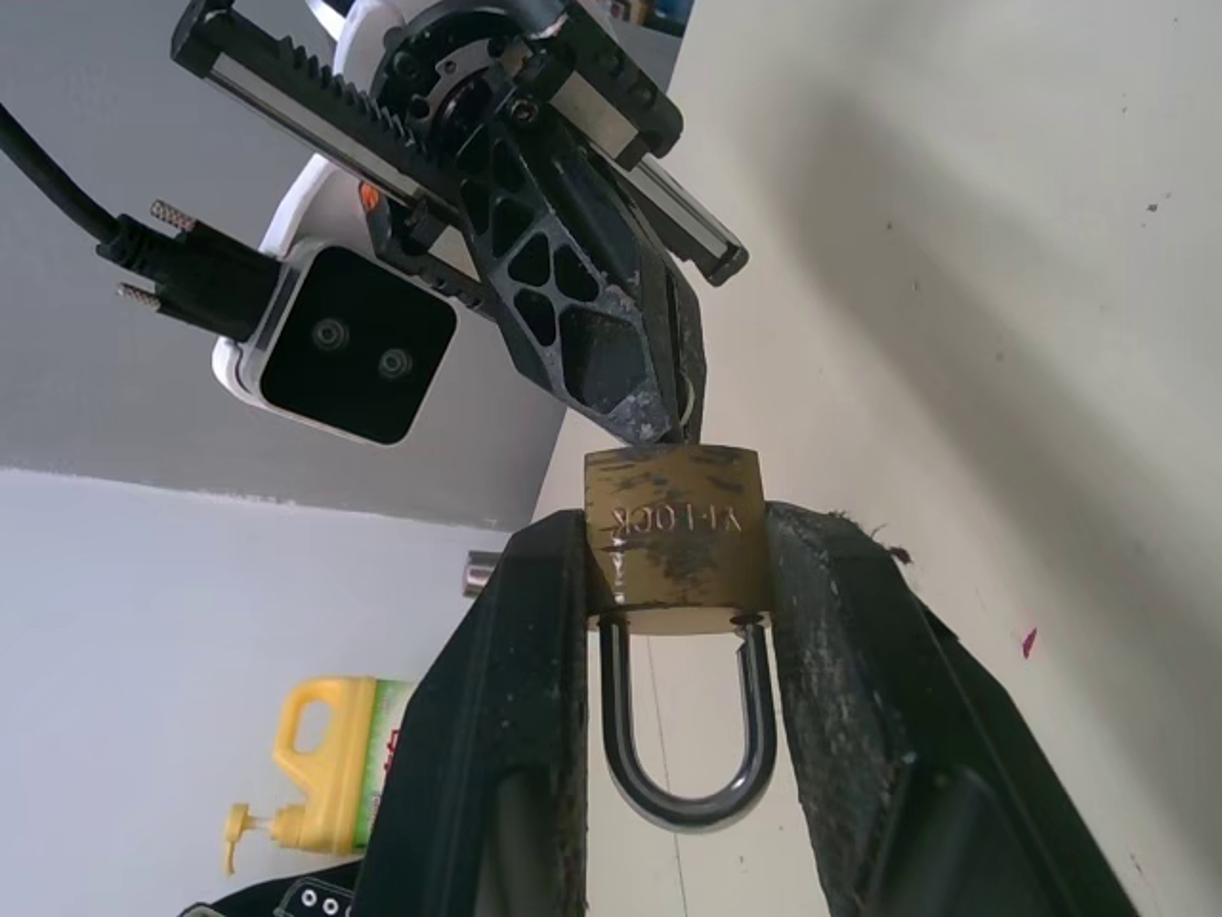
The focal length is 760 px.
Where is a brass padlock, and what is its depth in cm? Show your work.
Position in the image: (676, 535)
Edges: (676, 446), (686, 830)
Apparent size = sqrt((686 - 676)^2 + (830 - 446)^2) = 384 px
True size ≈ 4.7 cm
Depth = focal length * true size / apparent size = 760 * 4.7 / 384 = 9.3 cm
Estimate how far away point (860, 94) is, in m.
0.264
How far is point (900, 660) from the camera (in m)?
0.066
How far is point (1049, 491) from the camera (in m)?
0.168
